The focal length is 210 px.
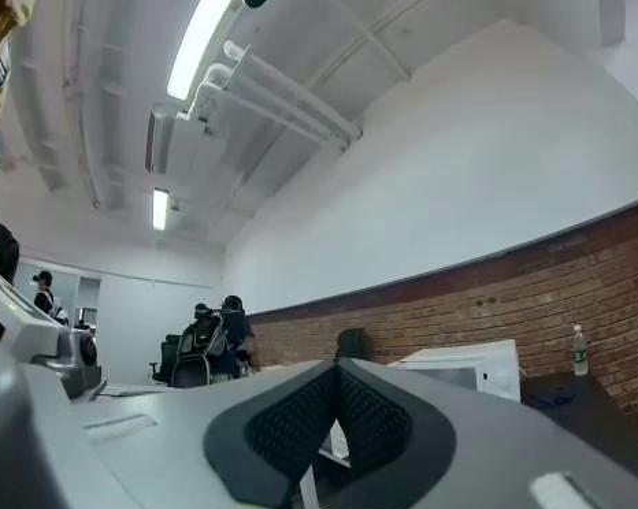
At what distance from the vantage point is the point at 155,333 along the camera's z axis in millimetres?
3491

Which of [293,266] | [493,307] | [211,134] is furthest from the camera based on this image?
[293,266]

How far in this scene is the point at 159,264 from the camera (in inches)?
156.64

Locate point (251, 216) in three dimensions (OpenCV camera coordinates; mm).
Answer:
(-1254, -694, 3737)

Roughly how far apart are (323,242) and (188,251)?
4.02 m

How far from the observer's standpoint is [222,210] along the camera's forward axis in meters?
3.50

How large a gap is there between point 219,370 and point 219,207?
9.771 feet

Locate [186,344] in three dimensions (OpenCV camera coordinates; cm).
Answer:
(-97.8, 64.4, 132.3)

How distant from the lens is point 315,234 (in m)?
2.03

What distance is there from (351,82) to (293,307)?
229.3cm

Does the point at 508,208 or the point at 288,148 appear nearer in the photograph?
the point at 508,208

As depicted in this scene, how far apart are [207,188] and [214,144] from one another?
148.1 cm

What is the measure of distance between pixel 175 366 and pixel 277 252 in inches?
67.72

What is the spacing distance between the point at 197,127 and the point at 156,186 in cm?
176.1

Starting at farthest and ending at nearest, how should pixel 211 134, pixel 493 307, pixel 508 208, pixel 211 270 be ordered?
pixel 211 270
pixel 211 134
pixel 493 307
pixel 508 208

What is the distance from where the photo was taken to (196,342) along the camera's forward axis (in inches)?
54.21

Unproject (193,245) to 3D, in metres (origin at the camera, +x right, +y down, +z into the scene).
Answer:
(-2.978, -0.221, 4.583)

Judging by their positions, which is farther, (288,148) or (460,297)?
(288,148)

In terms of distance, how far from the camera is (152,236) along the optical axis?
13.148 feet

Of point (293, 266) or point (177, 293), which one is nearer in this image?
point (293, 266)

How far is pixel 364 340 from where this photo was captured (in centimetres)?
145.7

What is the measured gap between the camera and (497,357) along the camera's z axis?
18.69 inches

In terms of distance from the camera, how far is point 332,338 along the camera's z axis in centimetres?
180.0
